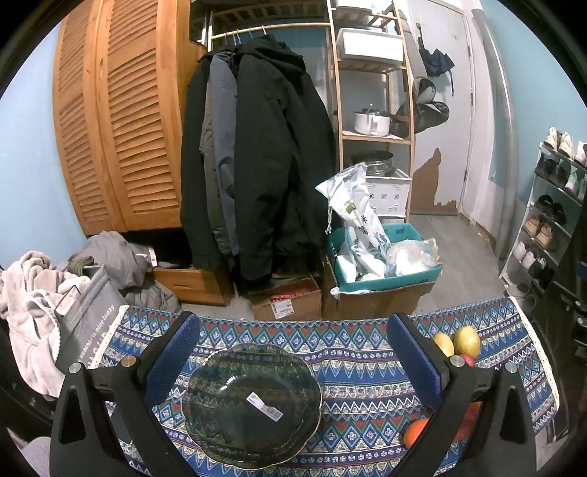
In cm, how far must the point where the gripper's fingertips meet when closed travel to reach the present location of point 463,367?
9.9

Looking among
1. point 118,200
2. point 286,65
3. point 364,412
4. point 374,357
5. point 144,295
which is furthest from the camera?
point 144,295

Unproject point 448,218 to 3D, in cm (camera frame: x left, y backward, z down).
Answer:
(-136.3, -161.3, -25.6)

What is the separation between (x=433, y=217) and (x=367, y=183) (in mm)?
1275

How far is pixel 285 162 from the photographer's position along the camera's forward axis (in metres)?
0.577

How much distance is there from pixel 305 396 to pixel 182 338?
0.320 meters

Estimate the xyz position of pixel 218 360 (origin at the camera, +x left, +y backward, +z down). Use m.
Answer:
(0.137, -0.370, 0.211)

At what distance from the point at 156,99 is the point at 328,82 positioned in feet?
2.476

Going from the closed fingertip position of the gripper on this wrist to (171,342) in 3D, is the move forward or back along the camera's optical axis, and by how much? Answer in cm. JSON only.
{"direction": "back", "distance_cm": 5.1}

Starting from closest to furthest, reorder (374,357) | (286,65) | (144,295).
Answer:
1. (374,357)
2. (286,65)
3. (144,295)

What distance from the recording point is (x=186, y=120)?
53.8 centimetres

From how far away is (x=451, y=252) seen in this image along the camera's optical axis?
1232mm

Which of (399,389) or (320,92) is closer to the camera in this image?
(399,389)

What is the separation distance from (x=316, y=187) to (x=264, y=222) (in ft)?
0.588

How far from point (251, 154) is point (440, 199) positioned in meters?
1.749

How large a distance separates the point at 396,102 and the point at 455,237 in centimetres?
110.6

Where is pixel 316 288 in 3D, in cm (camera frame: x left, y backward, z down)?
(-9.4, -85.4, 15.7)

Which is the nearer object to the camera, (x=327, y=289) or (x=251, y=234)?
(x=251, y=234)

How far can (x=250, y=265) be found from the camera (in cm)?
65.8

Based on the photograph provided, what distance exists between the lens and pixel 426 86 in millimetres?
621

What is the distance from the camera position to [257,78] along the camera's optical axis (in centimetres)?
47.3

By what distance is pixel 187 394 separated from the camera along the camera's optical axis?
12.36 inches

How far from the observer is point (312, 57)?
30.55 inches

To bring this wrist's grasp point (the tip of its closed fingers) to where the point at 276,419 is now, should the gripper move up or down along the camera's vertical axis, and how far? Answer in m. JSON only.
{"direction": "down", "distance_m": 0.261}

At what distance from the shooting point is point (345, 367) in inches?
14.33

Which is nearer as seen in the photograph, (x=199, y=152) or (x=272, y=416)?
(x=272, y=416)

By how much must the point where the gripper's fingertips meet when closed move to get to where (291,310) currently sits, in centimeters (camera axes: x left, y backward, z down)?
(0.0, -69.4, 20.4)
